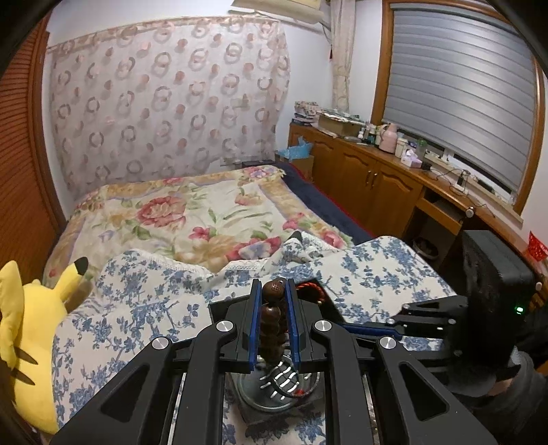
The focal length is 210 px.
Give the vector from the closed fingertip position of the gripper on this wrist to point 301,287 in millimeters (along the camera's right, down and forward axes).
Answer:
(32, 27, 100)

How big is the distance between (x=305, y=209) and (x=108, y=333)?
951mm

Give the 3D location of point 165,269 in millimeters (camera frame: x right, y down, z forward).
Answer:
(-344, 116, 599)

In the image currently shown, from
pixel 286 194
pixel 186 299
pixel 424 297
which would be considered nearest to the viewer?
pixel 186 299

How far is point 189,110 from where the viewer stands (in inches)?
59.63

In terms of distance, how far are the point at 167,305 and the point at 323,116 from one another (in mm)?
1865

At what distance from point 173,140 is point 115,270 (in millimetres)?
1513

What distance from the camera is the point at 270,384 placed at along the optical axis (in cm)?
18.2

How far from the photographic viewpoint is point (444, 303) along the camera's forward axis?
0.146 metres

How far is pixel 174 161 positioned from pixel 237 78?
37.96 inches

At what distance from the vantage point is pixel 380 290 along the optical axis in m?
0.302

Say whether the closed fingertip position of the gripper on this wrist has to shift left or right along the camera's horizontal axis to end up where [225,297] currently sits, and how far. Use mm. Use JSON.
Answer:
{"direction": "left", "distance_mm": 65}

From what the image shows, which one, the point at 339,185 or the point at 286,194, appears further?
the point at 339,185

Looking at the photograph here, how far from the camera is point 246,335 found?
77 millimetres

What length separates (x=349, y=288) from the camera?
30.3cm

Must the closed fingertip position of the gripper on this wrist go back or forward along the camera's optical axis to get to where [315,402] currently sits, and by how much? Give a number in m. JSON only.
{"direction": "forward", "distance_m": 0.038}

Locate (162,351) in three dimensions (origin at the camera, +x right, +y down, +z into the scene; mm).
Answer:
(-41, 43, 61)

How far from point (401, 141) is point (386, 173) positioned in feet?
1.139

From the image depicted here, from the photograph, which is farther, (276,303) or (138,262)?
(138,262)

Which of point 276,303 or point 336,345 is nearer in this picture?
point 336,345

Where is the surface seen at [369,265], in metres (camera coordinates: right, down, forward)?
(0.168, 0.058, 0.344)

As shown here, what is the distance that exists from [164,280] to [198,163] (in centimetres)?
158.4

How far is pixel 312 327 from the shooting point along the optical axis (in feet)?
0.257

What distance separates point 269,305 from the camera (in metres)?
0.121

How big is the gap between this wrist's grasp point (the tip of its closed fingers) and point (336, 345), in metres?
0.068

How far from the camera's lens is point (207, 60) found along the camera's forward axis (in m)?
1.300

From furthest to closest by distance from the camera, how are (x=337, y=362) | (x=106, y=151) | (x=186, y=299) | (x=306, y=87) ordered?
(x=306, y=87) > (x=106, y=151) > (x=186, y=299) > (x=337, y=362)
